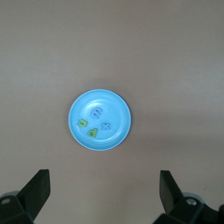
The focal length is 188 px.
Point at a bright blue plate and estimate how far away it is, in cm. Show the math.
Position in the image: (122, 109)
Opposite edges: (68, 120), (131, 120)
Size in pixels = 131 - 68 = 63 px
Actual size ~ 20.1 cm
Distance from the camera = focal length * actual size / size in pixels = 188 * 20.1 / 63 = 60.0 cm
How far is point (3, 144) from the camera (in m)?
0.620
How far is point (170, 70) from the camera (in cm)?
62.5
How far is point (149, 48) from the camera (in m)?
0.616
